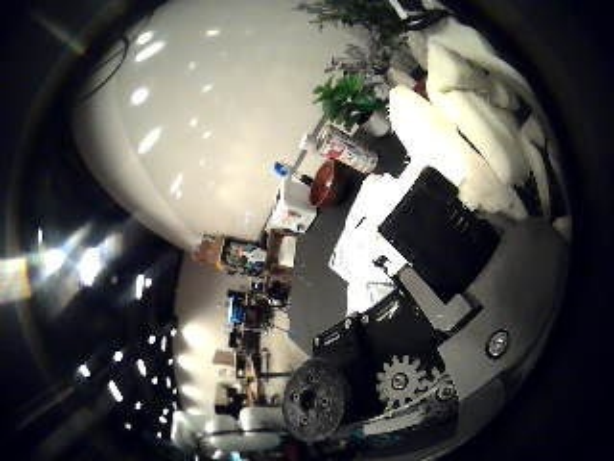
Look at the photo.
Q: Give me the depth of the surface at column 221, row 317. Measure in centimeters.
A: 432.3 cm
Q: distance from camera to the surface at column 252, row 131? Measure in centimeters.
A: 64.5 cm
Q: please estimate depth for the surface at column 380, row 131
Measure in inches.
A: 13.5 in
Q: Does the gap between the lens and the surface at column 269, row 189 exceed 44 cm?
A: Yep
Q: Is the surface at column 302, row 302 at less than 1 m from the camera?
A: Yep
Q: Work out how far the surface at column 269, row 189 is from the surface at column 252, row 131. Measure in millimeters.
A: 491 mm
